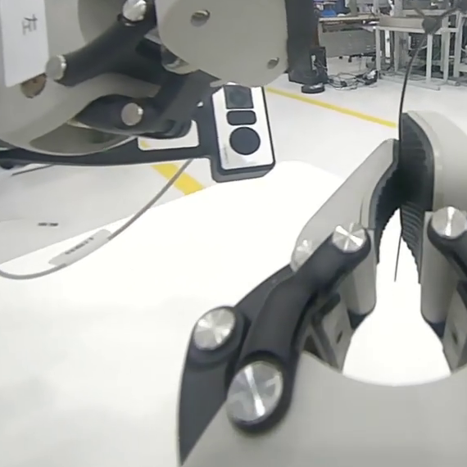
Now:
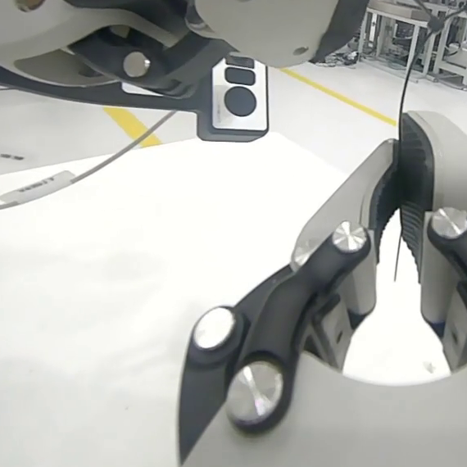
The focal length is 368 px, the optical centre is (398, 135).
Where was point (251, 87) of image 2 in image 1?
[254, 125]
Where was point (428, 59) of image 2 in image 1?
[446, 64]
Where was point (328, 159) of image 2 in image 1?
hidden
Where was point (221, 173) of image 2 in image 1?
[255, 210]
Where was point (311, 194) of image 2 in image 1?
hidden
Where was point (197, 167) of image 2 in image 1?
[233, 207]
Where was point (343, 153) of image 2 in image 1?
hidden
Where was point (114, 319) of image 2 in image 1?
[171, 360]
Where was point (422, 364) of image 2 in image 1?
out of view
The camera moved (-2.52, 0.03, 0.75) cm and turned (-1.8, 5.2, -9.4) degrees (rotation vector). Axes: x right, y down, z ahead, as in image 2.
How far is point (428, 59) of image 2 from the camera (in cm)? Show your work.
Match in image 1: (446, 64)
Lens distortion: small
Without the rotation = (446, 64) rotated by (1.8, -5.2, 9.4) degrees = (425, 59)
Shift in x = 425 − 428 = -3 px, too small to triangulate
Depth by eye ≈ 407.9 cm
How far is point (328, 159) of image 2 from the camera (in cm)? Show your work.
Match in image 1: hidden, so can't triangulate
Depth by eye ≈ 204.1 cm
